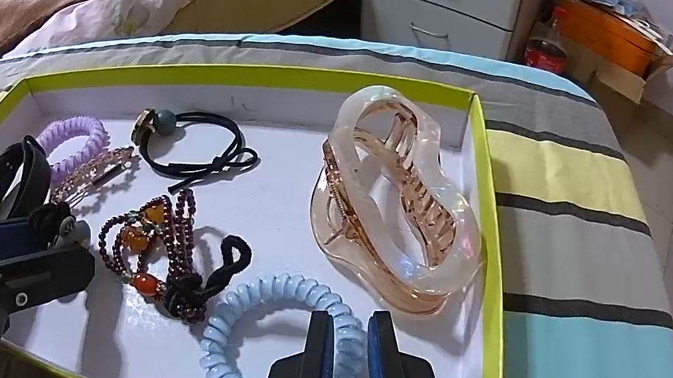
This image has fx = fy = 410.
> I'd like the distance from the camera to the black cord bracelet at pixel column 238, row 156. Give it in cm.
18.9 cm.
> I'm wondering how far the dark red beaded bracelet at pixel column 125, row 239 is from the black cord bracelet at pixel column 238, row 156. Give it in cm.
6.7 cm.
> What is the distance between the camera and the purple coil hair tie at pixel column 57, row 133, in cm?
19.7 cm.
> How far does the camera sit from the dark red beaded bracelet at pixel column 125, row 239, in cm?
15.2 cm.
